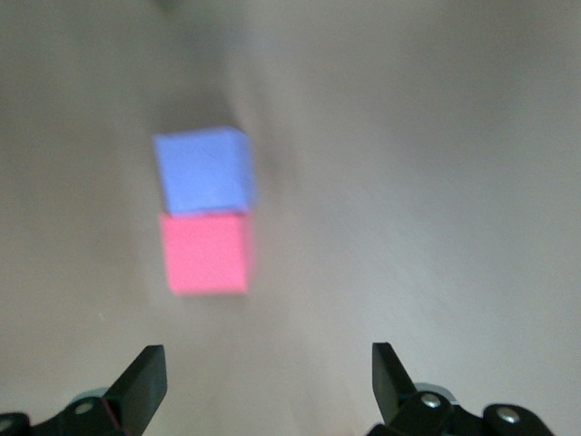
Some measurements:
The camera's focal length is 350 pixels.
[INFO] nearer of pixel (247, 381) and pixel (448, 106): pixel (448, 106)
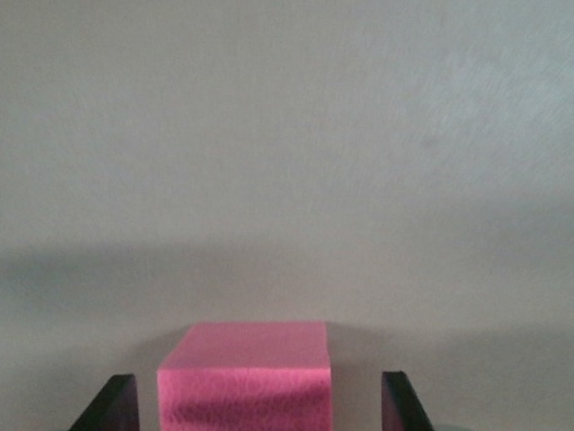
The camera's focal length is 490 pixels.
[INFO] nearer of pixel (312, 392) and pixel (209, 58): pixel (312, 392)
